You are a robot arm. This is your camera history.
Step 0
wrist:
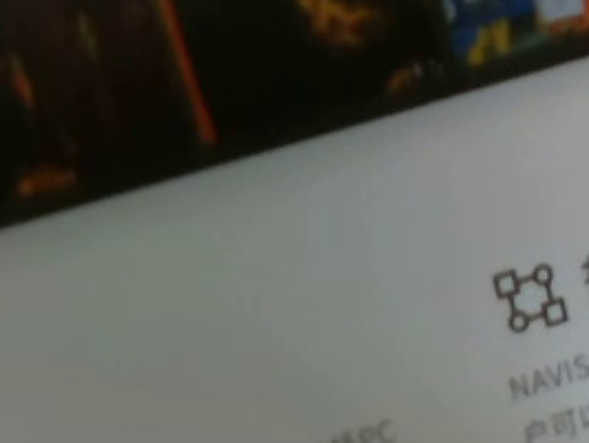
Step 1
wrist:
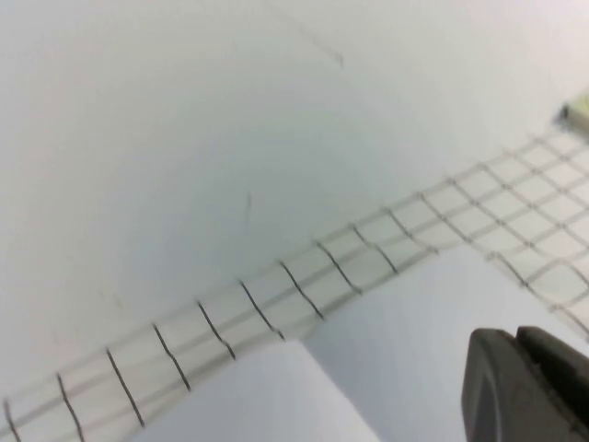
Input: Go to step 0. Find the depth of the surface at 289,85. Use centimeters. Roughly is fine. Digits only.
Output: 12
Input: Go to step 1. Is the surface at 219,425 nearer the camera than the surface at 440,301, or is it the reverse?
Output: surface at 219,425
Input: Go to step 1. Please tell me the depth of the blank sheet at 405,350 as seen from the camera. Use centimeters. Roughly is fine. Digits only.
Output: 54
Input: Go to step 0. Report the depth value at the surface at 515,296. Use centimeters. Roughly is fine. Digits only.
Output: 13
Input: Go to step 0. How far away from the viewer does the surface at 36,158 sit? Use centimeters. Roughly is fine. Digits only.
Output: 11
